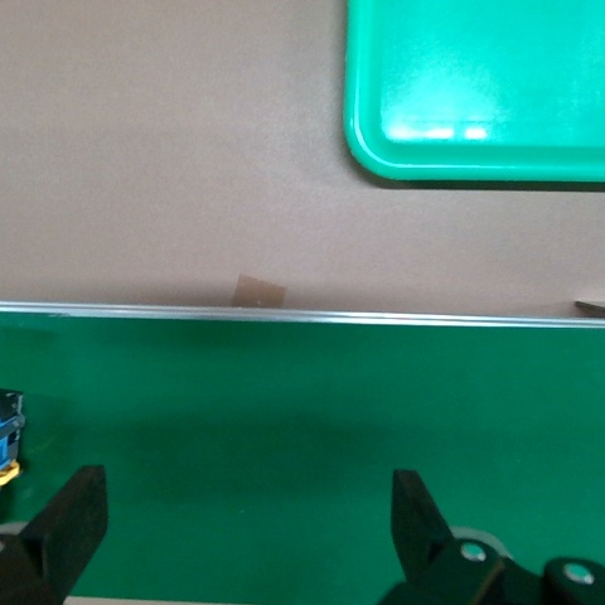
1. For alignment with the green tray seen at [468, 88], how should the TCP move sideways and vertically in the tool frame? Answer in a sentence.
114 millimeters to the right and 167 millimeters up should do it.
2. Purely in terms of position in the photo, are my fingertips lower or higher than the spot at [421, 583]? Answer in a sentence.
The fingertips are higher in the photo.
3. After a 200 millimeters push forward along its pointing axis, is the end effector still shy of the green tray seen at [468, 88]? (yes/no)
No.
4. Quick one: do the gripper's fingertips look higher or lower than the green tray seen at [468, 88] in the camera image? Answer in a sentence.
The gripper's fingertips are lower in the camera image.
